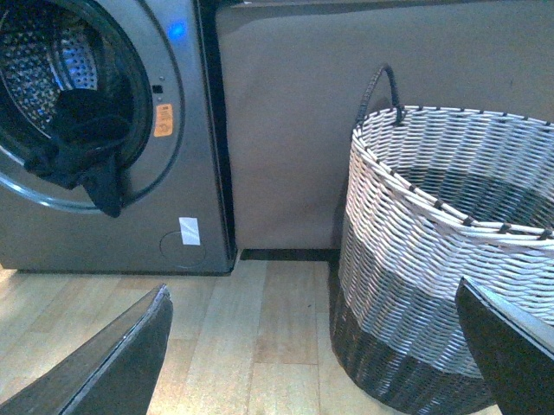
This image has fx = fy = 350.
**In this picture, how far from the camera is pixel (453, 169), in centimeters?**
67.1 centimeters.

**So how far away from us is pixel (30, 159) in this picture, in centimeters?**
72.0 centimeters.

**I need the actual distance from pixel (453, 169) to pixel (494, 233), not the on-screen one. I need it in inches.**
14.6 inches.

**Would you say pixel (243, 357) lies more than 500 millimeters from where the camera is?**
Yes.

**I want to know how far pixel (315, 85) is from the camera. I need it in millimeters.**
605 millimeters.

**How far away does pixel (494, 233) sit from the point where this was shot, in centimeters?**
34.0 centimeters.

